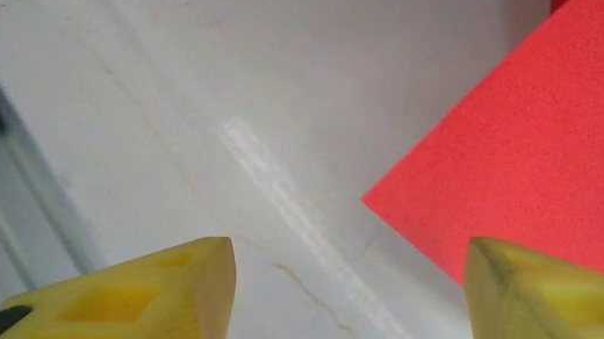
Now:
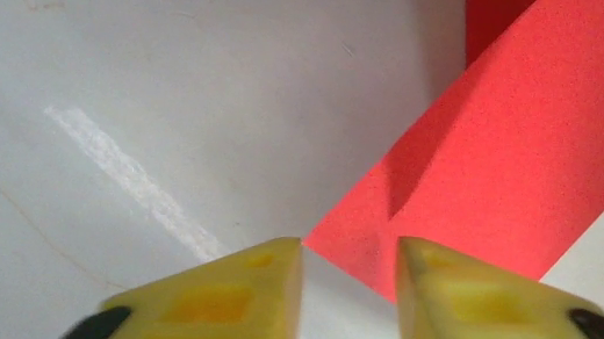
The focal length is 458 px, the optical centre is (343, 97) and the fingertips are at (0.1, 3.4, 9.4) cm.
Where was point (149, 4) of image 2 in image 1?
[280, 21]
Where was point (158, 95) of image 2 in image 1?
[282, 93]
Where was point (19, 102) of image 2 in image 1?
[188, 95]
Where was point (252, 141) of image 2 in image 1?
[350, 131]
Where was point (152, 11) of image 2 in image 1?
[282, 26]
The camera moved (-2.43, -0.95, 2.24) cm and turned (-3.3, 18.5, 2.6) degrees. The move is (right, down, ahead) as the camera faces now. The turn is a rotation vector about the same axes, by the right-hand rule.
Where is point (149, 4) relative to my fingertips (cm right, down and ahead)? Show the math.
Match in image 1: (280, 21)
Lens distortion: small
With the camera's turn undone = (280, 21) rotated by (3.3, -18.5, -2.6) degrees = (110, -9)
Disparity in x = 110 − 149 = -39 px
Pixels from centre = 110 − 343 = -233 px
Depth = (focal length × move right − pixels from centre × move ahead) ÷ disparity = (458 × (-2.43) − (-233) × 2.24) ÷ (-39) = (-1112.94 − (-521.92)) ÷ (-39) = -591.02 ÷ (-39) = 15.2 cm
Right of the camera = (x − centre x) × depth ÷ focal length = (149 − 343) × 15.2 ÷ 458 = -6.4 cm
Down from the camera = (y − centre y) × depth ÷ focal length = (4 − 97) × 15.2 ÷ 458 = -3.1 cm
From the fingertips = (right, down, depth) − fingertips = (-6.4, -3.1, 15.2) − (0.1, 3.4, 9.4) = (-6.5, -6.5, 5.8) cm
If I closed now, would that point be between the fingertips? no
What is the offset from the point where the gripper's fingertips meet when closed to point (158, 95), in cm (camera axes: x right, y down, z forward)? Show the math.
Match in image 1: (282, 93)
Lens distortion: small
With the camera's turn undone = (282, 93) rotated by (3.3, -18.5, -2.6) degrees = (118, 71)
Disparity in x = 118 − 158 = -40 px
Pixels from centre = 118 − 343 = -225 px
Depth = (focal length × move right − pixels from centre × move ahead) ÷ disparity = (458 × (-2.43) − (-225) × 2.24) ÷ (-40) = (-1112.94 − (-504)) ÷ (-40) = -608.94 ÷ (-40) = 15.2 cm
Right of the camera = (x − centre x) × depth ÷ focal length = (158 − 343) × 15.2 ÷ 458 = -6.1 cm
Down from the camera = (y − centre y) × depth ÷ focal length = (95 − 97) × 15.2 ÷ 458 = -0.1 cm
From the fingertips = (right, down, depth) − fingertips = (-6.1, -0.1, 15.2) − (0.1, 3.4, 9.4) = (-6.2, -3.5, 5.8) cm
If I closed now, would that point be between the fingertips? no
